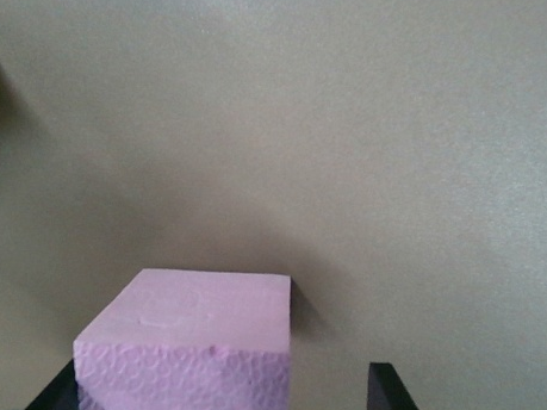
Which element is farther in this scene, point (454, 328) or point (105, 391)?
point (454, 328)

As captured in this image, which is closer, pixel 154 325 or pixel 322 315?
pixel 154 325

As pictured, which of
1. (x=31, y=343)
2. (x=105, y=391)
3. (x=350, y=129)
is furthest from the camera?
(x=31, y=343)

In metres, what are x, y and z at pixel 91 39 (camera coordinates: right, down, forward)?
(-0.068, -0.062, 0.171)

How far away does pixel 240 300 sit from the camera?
0.15 meters

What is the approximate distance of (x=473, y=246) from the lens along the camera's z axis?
0.574 feet

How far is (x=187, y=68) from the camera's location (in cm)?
17.1

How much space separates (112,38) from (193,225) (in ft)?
0.25

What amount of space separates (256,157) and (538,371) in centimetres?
13.9

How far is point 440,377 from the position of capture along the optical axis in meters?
0.19

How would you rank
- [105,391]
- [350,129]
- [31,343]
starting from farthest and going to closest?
[31,343]
[350,129]
[105,391]

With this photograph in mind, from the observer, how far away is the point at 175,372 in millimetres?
121

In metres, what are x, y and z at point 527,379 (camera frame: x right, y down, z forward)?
(0.101, 0.069, 0.183)

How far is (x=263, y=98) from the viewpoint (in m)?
0.17

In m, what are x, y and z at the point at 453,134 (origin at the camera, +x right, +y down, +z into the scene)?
(0.065, -0.026, 0.168)

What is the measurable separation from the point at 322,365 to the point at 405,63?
0.12m

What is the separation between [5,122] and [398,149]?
6.02 inches

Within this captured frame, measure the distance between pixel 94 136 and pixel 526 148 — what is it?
6.33 inches

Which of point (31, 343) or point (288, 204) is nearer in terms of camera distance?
point (288, 204)

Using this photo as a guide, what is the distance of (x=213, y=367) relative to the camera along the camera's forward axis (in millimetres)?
121

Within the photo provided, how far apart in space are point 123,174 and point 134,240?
0.088 feet

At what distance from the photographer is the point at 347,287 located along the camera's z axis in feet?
0.60

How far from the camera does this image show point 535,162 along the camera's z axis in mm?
168
